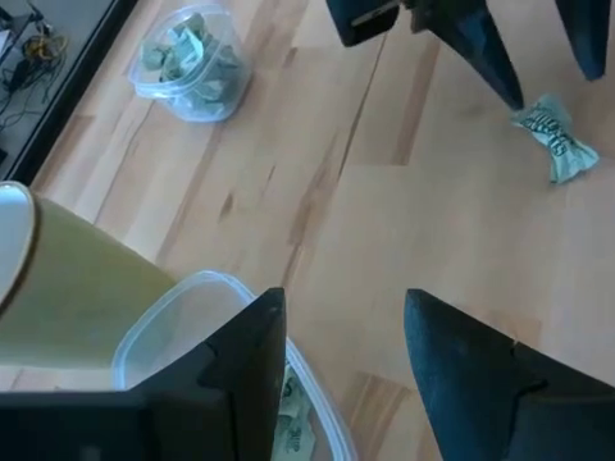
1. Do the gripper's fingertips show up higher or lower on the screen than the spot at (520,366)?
The gripper's fingertips are higher in the image.
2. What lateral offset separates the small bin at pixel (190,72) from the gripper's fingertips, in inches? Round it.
Just about 4 inches to the left.
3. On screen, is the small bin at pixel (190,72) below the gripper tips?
No.
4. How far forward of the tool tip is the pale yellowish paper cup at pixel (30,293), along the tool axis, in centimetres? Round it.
7 centimetres.
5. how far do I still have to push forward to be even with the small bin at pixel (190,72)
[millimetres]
The small bin at pixel (190,72) is 239 millimetres ahead.
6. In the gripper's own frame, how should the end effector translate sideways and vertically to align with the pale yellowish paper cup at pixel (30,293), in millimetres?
In the gripper's own frame, pointing the fingers straight at the pale yellowish paper cup at pixel (30,293) calls for a shift of 141 millimetres to the left and 36 millimetres down.
